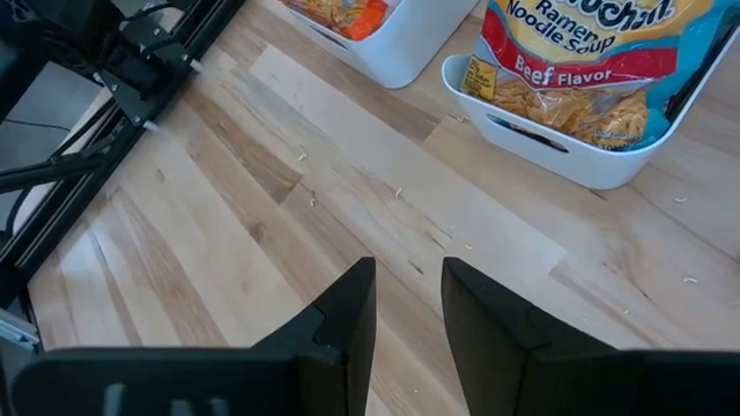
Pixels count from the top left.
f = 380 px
point (402, 191) compared to point (567, 88), nearer:
Point (567, 88).
Euclidean point (678, 295)–point (402, 191):
21 cm.
viewer distance to point (429, 43):
35 cm.
point (325, 351) observed depth:
6 cm.
distance point (429, 43) to point (567, 88):
19 cm.
